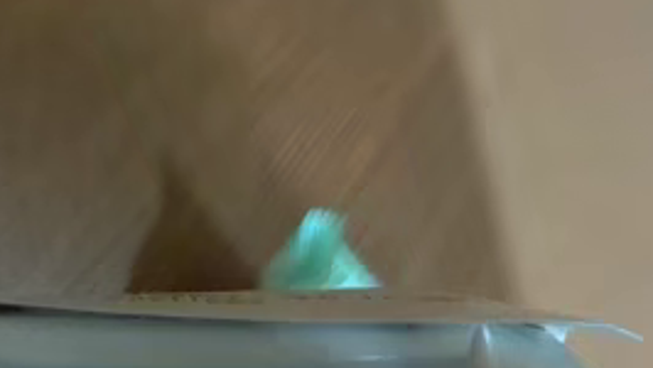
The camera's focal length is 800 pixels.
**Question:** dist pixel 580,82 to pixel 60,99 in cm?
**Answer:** 26.0 centimetres.

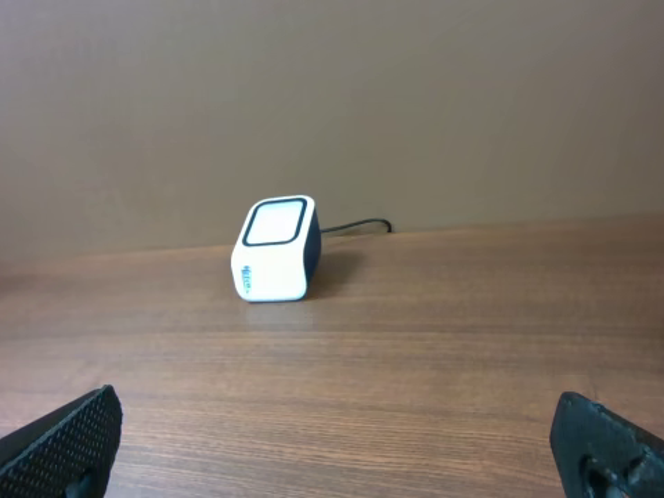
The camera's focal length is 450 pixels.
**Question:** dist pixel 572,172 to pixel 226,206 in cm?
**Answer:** 47.8 centimetres.

